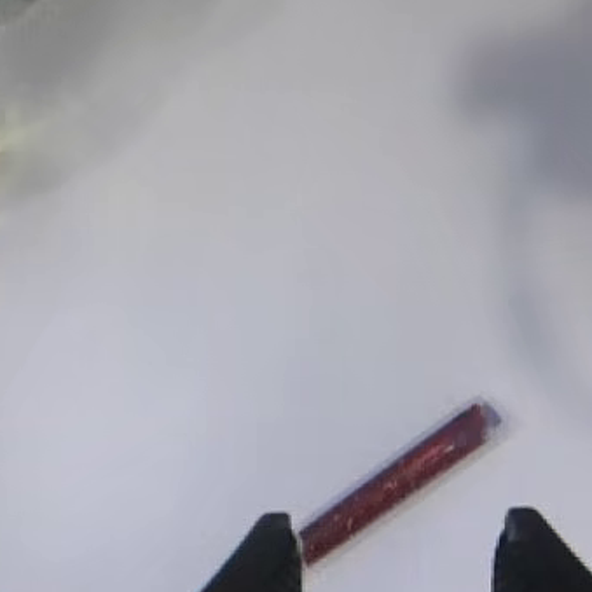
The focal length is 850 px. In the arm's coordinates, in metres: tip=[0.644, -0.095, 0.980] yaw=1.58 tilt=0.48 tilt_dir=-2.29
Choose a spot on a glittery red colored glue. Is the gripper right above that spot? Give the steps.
Glittery red colored glue: pixel (400, 481)
Spot straight below the gripper: (577, 370)
Error right in the image ≈ -0.060 m
Error up in the image ≈ -0.041 m
Image right, in the arm's axes = (cos(yaw), sin(yaw)) = (cos(1.58), sin(1.58)) = (-0.009, 1.000)
Image up, in the arm's axes = (-sin(yaw), cos(yaw)) = (-1.000, -0.009)
Move = error right * image right + error up * image up = -0.060 * (-0.009, 1.000) + (-0.041) * (-1.000, -0.009) = (0.042, -0.060) m
New position = tip + move = (0.644, -0.095) + (0.042, -0.060) = (0.686, -0.155) m
Length of the move = sqrt(0.042^2 + (-0.060)^2) = 0.073 m
Lined up (within 0.02 m)? 0.073 >= 0.02, so no
